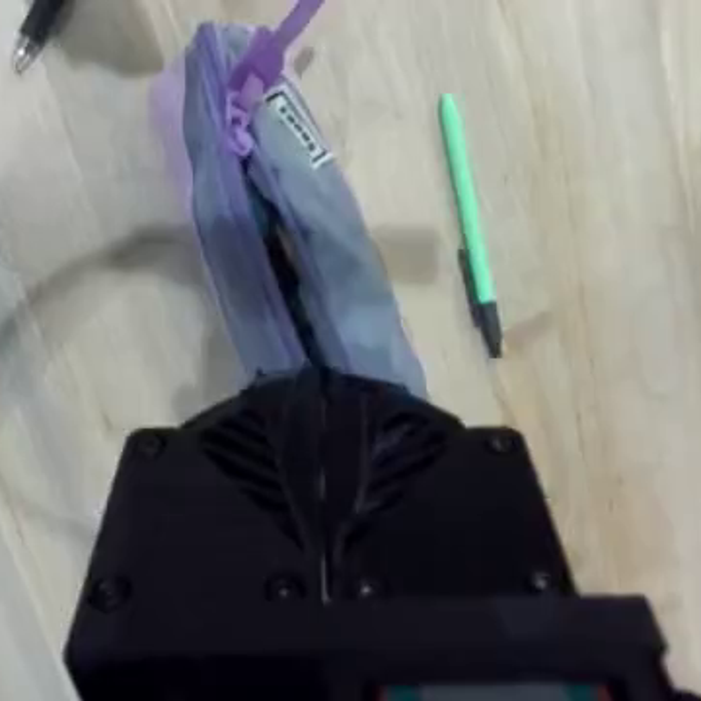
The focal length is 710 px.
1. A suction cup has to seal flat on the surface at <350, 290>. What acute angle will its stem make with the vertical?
~41 deg
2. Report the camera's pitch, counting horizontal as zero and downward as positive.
~74 deg
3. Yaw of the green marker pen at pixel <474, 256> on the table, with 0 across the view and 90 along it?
~77 deg
